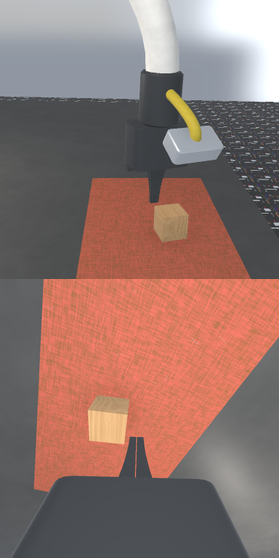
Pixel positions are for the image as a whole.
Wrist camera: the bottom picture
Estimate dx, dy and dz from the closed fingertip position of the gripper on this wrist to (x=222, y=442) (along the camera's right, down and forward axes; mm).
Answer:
(135, 20, 88)

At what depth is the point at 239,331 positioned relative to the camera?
0.488 feet

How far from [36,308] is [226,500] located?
0.446 metres

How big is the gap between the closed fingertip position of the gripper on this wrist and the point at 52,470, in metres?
0.206

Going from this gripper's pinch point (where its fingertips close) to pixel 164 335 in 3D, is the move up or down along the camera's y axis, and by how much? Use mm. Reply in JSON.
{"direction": "up", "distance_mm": 107}

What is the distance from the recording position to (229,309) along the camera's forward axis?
13.9 cm

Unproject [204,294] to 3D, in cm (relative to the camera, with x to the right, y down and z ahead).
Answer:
(6.1, -11.6, 13.2)

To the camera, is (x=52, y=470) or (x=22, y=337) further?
(x=52, y=470)

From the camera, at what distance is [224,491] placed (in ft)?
0.977

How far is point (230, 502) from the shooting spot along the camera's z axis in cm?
31.9

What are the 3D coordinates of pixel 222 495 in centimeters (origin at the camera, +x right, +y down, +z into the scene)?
(17.6, 16.3, 30.3)

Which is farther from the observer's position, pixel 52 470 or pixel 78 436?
pixel 52 470

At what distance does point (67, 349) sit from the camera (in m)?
0.155

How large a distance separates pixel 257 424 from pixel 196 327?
0.548 ft

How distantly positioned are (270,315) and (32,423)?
1.020 ft

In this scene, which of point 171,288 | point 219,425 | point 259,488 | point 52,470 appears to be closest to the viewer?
point 171,288

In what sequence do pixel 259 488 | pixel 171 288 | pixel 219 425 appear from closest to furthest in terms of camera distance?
1. pixel 171 288
2. pixel 219 425
3. pixel 259 488

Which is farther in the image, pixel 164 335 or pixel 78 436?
pixel 78 436

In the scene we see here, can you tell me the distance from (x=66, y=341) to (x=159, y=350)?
101mm

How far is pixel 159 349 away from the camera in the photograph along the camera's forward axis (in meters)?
0.156

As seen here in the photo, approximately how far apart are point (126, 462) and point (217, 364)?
0.150 m

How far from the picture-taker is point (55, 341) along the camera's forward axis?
15.1 cm

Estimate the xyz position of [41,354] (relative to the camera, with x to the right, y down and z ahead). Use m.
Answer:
(-0.108, -0.070, 0.157)

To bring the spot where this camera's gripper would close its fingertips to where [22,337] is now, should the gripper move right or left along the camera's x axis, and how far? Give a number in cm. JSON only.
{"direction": "left", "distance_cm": 12.0}

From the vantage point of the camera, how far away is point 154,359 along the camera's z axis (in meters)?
0.161

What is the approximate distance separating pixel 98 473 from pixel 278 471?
0.335 meters

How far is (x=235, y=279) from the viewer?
127mm
